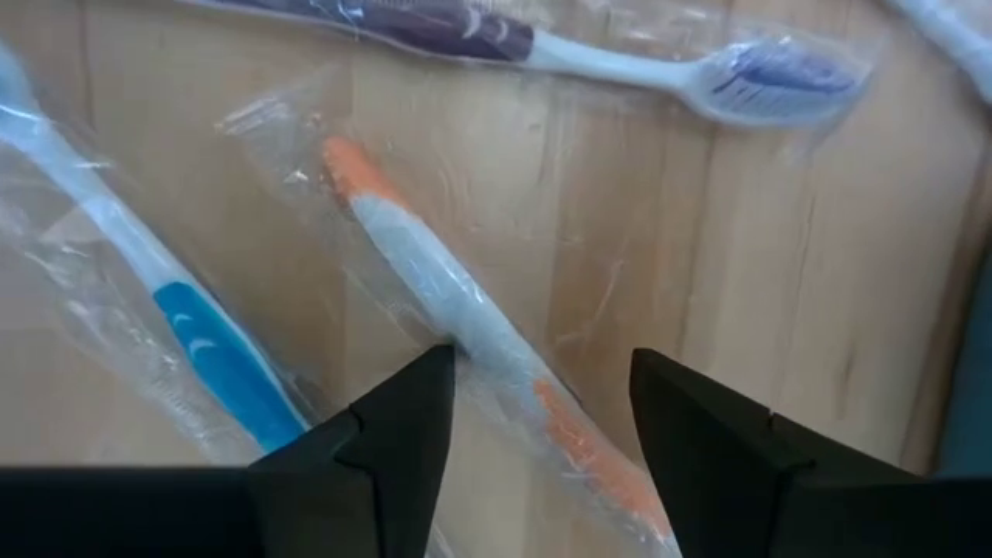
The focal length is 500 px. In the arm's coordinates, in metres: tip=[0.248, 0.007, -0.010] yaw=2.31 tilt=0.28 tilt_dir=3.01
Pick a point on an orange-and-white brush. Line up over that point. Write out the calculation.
Orange-and-white brush: at (464, 335)
Spot straight below the gripper: (539, 360)
Offset right in the image ≈ -0.017 m
Offset up in the image ≈ 0.008 m
Image right, in the arm's axes = (cos(yaw), sin(yaw)) = (cos(2.31), sin(2.31)) = (-0.674, 0.739)
Image up, in the arm's axes = (-sin(yaw), cos(yaw)) = (-0.739, -0.674)
Move = offset right · image right + offset up · image up = -0.017 · (-0.674, 0.739) + 0.008 · (-0.739, -0.674) = (0.006, -0.018) m
Target = tip + move = (0.248, 0.007) + (0.006, -0.018) = (0.254, -0.011) m
Distance to move = √(0.006² + (-0.018)²) = 0.019 m
Lined up already (within 0.02 m)? 0.019 < 0.02, so yes
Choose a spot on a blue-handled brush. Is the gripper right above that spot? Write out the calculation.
Blue-handled brush: at (210, 357)
Spot straight below the gripper: (539, 360)
Offset right in the image ≈ -0.067 m
Offset up in the image ≈ 0.007 m
Image right, in the arm's axes = (cos(yaw), sin(yaw)) = (cos(2.31), sin(2.31)) = (-0.674, 0.739)
Image up, in the arm's axes = (-sin(yaw), cos(yaw)) = (-0.739, -0.674)
Move = offset right · image right + offset up · image up = -0.067 · (-0.674, 0.739) + 0.007 · (-0.739, -0.674) = (0.040, -0.054) m
Target = tip + move = (0.248, 0.007) + (0.040, -0.054) = (0.288, -0.047) m
Distance to move = √(0.040² + (-0.054)²) = 0.067 m
Lined up (within 0.02 m)? 0.067 ≥ 0.02, so no
